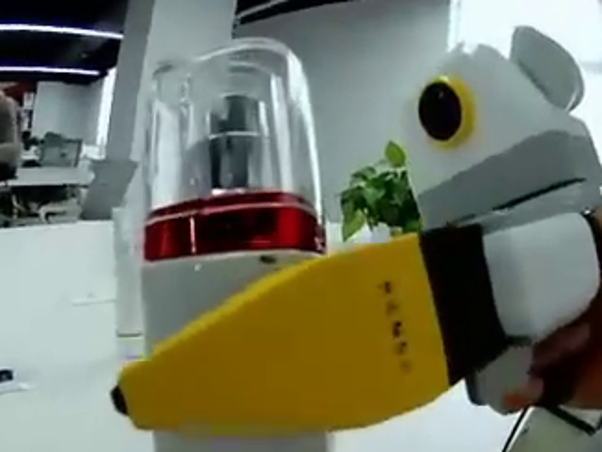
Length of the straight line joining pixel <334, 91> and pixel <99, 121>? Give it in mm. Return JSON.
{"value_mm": 3937}
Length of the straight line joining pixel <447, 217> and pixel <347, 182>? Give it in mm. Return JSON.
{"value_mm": 2923}
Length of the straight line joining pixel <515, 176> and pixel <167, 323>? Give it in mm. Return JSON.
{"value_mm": 115}
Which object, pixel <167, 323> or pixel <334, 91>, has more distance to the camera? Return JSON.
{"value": "pixel <334, 91>"}
